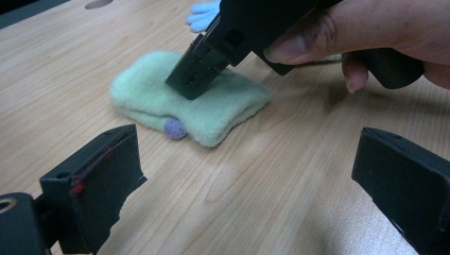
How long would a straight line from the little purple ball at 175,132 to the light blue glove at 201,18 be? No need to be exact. 7 inches.
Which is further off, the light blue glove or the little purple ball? The light blue glove.
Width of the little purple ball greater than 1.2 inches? No.
